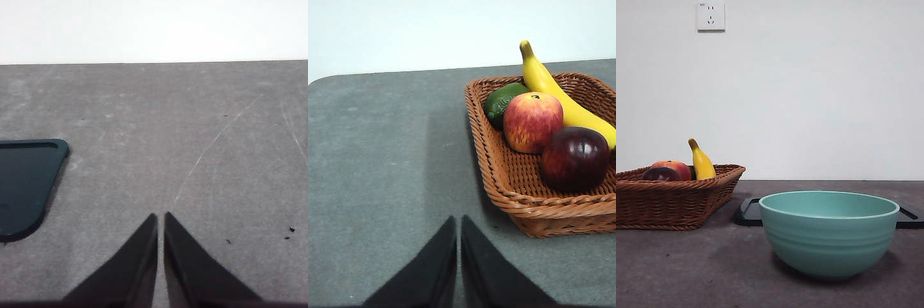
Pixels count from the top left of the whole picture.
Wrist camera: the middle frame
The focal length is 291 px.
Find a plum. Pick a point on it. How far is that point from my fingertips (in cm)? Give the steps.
Where the fingertips would meet: pixel (461, 224), depth ≈ 12.3 cm
Plum: pixel (574, 156), depth ≈ 26.7 cm
Ahead = object depth - fingertip depth = 26.7 - 12.3 = 14.4 cm
Right of the fingertips ≈ 10.4 cm
Down from the fingertips ≈ -2.7 cm
Straight-line distance = √(ahead² + right² + down²) = √(14.4² + 10.4² + (-2.7)²) = 18.0 cm
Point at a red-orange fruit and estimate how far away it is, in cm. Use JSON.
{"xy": [532, 121], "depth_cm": 32.3}
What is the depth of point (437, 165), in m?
0.365
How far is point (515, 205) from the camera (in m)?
0.214
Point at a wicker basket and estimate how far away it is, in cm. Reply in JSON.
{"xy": [557, 212], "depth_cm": 20.8}
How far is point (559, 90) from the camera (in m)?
0.393
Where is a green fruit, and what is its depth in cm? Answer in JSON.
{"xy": [502, 101], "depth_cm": 38.6}
